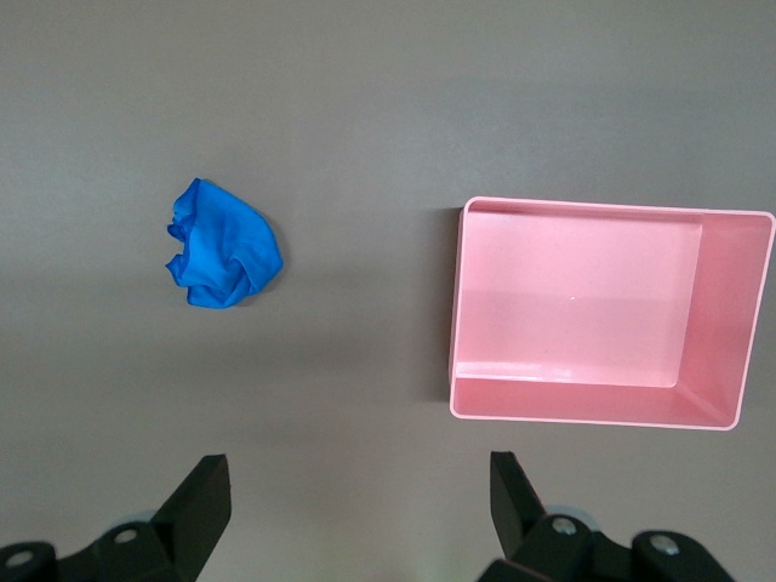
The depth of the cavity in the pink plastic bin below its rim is 0.089m.
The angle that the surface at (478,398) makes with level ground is 86°.
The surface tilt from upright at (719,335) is 5°.
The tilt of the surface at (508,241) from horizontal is 1°.
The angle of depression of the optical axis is 79°.
